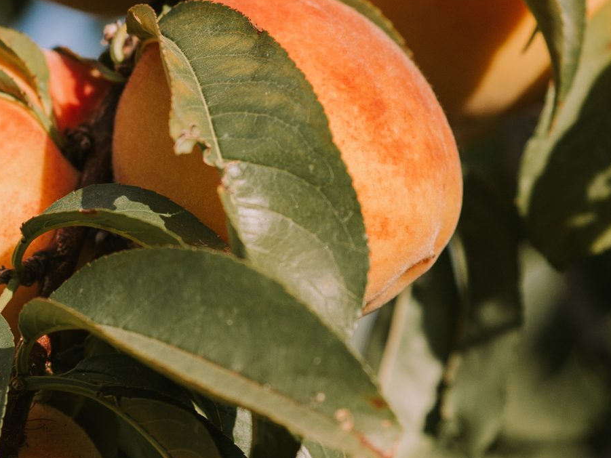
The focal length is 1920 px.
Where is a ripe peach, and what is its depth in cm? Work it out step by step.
Position in the image: (356, 118)
Edge pixels: (138, 62), (460, 180)
Size in the image = sqrt((460 - 138)^2 + (180 - 62)^2) = 343 px
Actual size ≈ 6.6 cm
Depth = focal length * actual size / size in the image = 1920 * 6.6 / 343 = 36.9 cm
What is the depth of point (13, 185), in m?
0.390
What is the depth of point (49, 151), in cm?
40.0
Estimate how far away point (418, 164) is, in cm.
36.7
